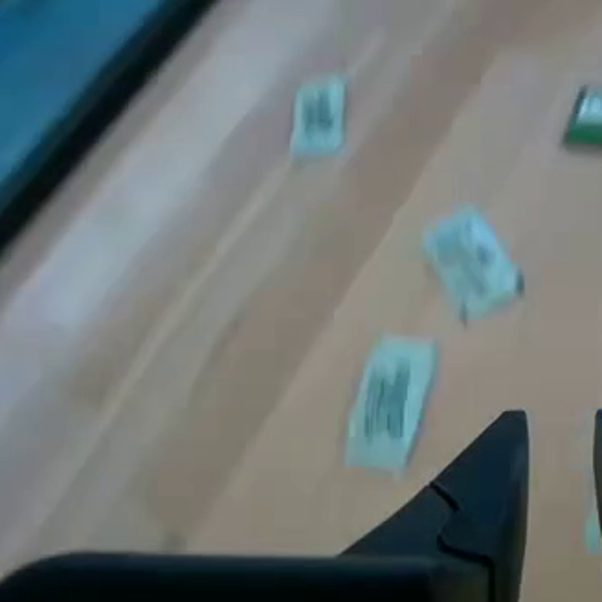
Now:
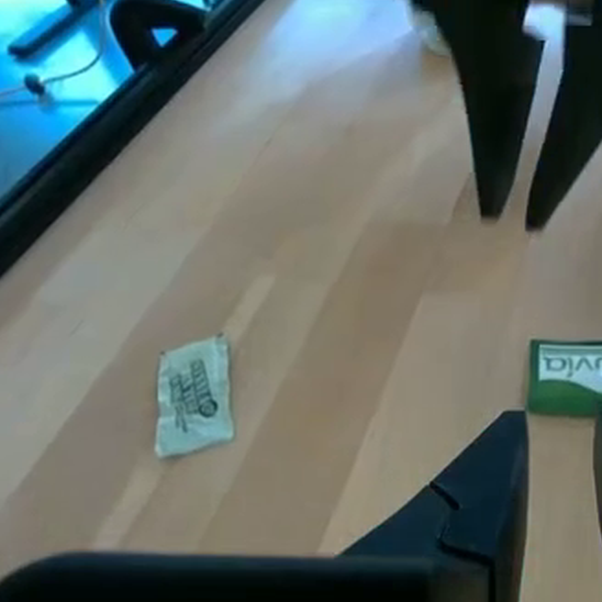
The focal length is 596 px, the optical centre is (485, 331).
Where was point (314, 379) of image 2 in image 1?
[403, 111]
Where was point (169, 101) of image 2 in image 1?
out of view
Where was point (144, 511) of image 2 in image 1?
[277, 190]
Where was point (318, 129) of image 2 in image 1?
out of view
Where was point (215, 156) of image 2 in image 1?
out of view
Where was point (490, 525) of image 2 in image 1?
on the gripper
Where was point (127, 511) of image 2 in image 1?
[267, 189]
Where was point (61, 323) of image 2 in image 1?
[232, 64]
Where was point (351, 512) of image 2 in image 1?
[413, 203]
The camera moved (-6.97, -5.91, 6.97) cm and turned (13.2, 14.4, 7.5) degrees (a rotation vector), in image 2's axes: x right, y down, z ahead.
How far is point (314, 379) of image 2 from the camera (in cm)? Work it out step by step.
Match in image 1: (403, 111)
Lens distortion: small
Corrected for the turn = (403, 111) rotated by (-13.2, -14.4, -7.5) degrees = (230, 270)
Shift in y = 270 - 379 = -109 px
Pixels from centre = 270 - 331 = -61 px
Depth = (focal length × move down - pixels from centre × move ahead) / shift = (596 × (-5.91) - (-61) × 6.97) / (-109) = (-3522.36 - (-425.17)) / (-109) = -3097.19 / (-109) = 28.4 cm
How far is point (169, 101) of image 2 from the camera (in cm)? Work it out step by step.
Match in image 1: out of view, so can't triangulate
Estimated depth ≈ 43.1 cm
